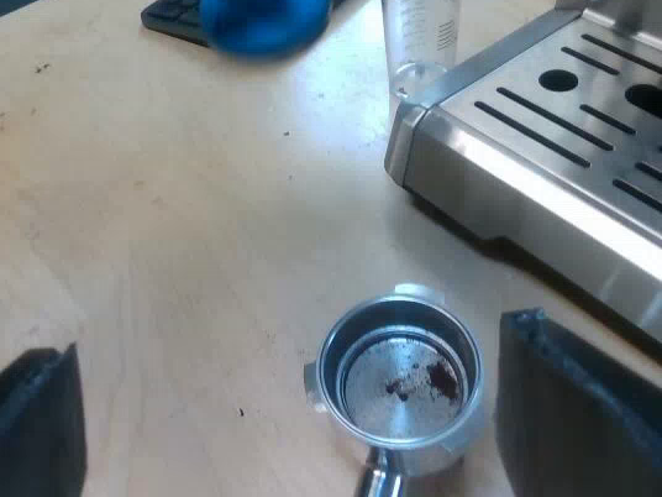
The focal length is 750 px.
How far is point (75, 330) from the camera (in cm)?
38.4
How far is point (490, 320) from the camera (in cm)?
35.2
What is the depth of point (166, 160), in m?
0.469
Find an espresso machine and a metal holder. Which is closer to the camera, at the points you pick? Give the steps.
Espresso machine: at (534, 141), depth ~ 35.1 cm
Metal holder: at (397, 372), depth ~ 28.8 cm
Depths: 28.8 < 35.1
Answer: metal holder
